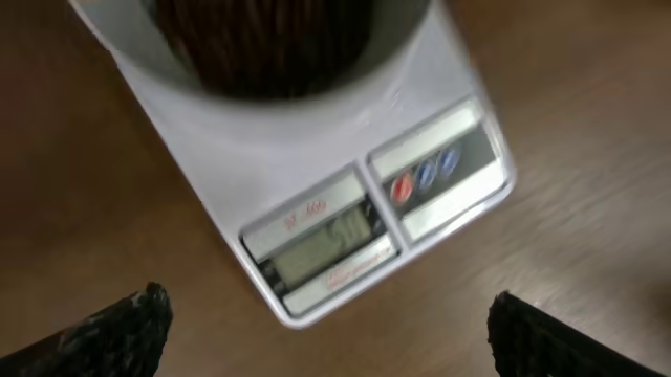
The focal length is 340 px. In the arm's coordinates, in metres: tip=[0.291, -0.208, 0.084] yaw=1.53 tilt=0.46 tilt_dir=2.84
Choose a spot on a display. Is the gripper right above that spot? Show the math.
Display: at (331, 241)
Where the gripper would land: (314, 253)
Error right in the picture ≈ 0.009 m
Error up in the picture ≈ 0.006 m
Picture right, in the arm's axes = (cos(yaw), sin(yaw)) = (cos(1.53), sin(1.53)) = (0.041, 0.999)
Picture up, in the arm's axes = (-sin(yaw), cos(yaw)) = (-0.999, 0.041)
Move = error right × picture right + error up × picture up = 0.009 × (0.041, 0.999) + 0.006 × (-0.999, 0.041) = (-0.006, 0.009) m
New position = tip + move = (0.291, -0.208) + (-0.006, 0.009) = (0.285, -0.199) m
Distance to move = √((-0.006)² + 0.009²) = 0.011 m
Lined up (within 0.02 m)? 0.011 < 0.02, so yes
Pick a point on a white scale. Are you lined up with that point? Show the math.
White scale: at (339, 178)
Where the gripper would land: (314, 253)
Error right in the picture ≈ 0.012 m
Error up in the picture ≈ 0.039 m
Picture right, in the arm's axes = (cos(yaw), sin(yaw)) = (cos(1.53), sin(1.53)) = (0.041, 0.999)
Picture up, in the arm's axes = (-sin(yaw), cos(yaw)) = (-0.999, 0.041)
Move = error right × picture right + error up × picture up = 0.012 × (0.041, 0.999) + 0.039 × (-0.999, 0.041) = (-0.038, 0.014) m
New position = tip + move = (0.291, -0.208) + (-0.038, 0.014) = (0.253, -0.194) m
Distance to move = √((-0.038)² + 0.014²) = 0.040 m
Lined up (within 0.02 m)? 0.040 ≥ 0.02, so no
